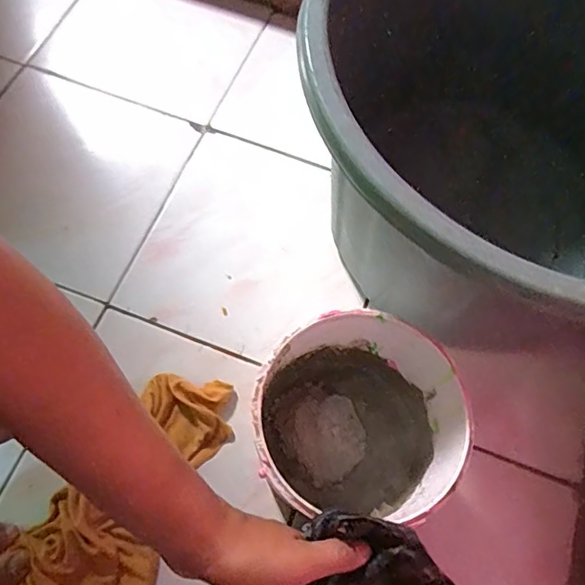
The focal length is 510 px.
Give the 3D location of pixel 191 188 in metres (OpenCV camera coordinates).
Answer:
(-0.139, -0.143, 0.703)

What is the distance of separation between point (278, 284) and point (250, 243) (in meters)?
0.067

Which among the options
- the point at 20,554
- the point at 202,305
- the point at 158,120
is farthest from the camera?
the point at 158,120

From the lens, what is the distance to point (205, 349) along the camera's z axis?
2.047 ft

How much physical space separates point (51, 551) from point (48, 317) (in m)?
0.365

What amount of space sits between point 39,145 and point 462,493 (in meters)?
0.719

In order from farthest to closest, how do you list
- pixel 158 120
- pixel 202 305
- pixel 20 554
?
pixel 158 120, pixel 202 305, pixel 20 554

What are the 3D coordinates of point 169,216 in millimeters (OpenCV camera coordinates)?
(-166, -102, 688)

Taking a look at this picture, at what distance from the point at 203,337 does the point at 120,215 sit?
223 millimetres

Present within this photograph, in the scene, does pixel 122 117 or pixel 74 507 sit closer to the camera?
pixel 74 507

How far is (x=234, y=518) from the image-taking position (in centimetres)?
32.3

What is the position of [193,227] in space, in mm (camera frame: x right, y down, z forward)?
(-131, -86, 681)

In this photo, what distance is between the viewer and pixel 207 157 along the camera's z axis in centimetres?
72.3

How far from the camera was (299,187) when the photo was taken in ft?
2.319

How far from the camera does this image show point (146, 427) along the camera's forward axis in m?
0.302

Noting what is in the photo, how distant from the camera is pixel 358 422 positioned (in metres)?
0.566

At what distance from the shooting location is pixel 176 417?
56.9 centimetres

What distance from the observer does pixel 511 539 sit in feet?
1.837

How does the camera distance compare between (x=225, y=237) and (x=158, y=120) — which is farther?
(x=158, y=120)

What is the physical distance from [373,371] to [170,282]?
277 mm

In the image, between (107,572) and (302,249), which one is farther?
(302,249)

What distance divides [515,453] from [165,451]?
456mm

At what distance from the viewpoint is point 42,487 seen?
555mm
